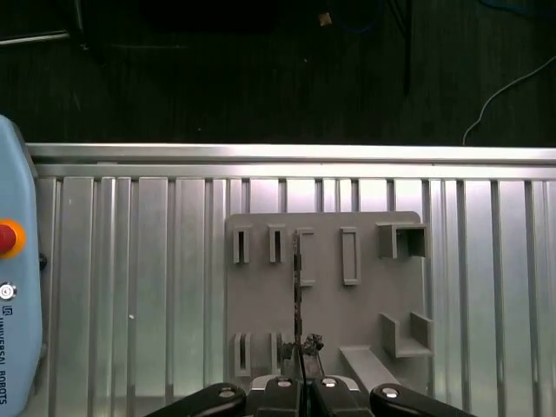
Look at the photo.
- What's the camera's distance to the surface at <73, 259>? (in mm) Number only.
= 357
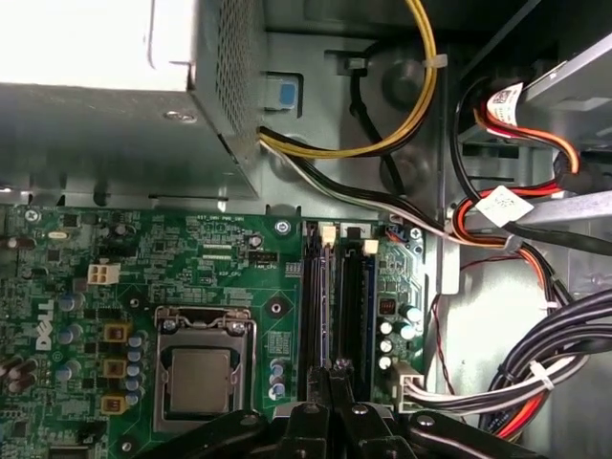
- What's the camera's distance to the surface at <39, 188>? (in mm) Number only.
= 202
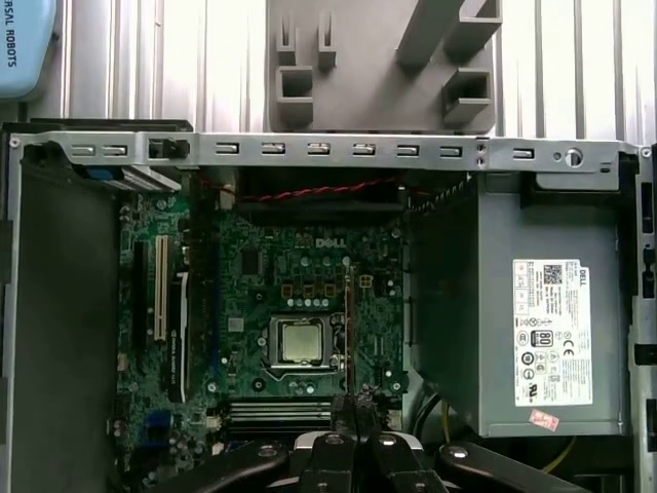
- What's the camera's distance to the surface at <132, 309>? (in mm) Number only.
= 339
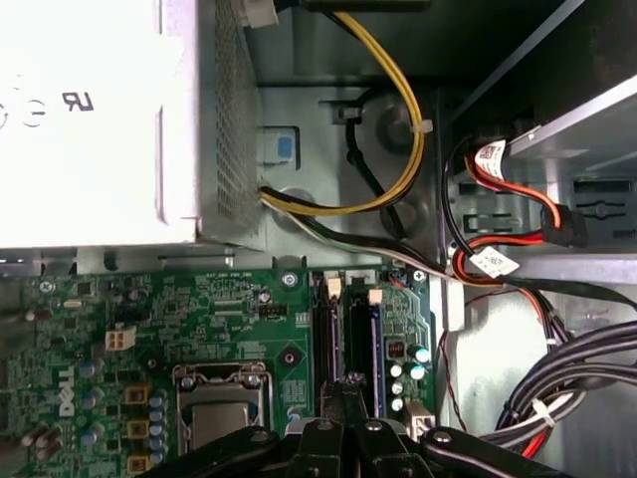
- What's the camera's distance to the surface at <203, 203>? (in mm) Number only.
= 82
